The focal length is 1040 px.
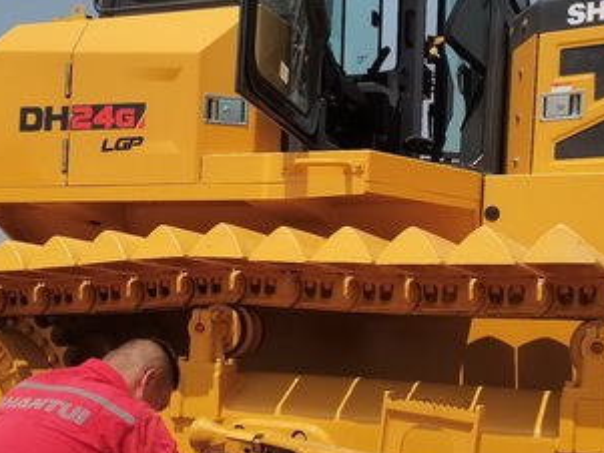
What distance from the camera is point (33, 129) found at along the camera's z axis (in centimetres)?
430

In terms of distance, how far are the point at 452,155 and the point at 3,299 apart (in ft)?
6.57

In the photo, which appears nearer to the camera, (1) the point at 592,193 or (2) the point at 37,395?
(2) the point at 37,395

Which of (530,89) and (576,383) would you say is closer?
(576,383)

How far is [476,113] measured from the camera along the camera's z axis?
170 inches

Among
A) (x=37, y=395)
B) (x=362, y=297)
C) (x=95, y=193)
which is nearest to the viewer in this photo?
(x=37, y=395)

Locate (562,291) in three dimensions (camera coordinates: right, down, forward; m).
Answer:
(0.81, 0.20, 3.22)

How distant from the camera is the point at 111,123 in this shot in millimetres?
4124

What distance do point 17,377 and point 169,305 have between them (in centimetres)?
74

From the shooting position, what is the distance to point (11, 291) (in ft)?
13.8

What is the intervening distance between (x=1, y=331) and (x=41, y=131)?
2.74 ft

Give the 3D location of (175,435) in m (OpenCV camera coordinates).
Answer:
(-0.47, 0.77, 3.77)

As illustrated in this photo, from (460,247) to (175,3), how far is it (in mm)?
1905

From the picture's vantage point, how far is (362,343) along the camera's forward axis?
159 inches

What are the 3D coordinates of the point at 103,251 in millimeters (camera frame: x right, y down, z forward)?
(-699, 89, 3653)

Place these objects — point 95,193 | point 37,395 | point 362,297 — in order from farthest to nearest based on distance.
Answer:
1. point 95,193
2. point 362,297
3. point 37,395

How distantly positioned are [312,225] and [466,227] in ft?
1.95

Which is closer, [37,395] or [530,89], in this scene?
[37,395]

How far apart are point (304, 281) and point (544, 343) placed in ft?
2.95

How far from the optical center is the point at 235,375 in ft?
12.4

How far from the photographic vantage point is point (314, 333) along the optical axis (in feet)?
13.5

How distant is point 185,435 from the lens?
375cm

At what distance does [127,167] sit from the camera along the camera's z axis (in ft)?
13.4
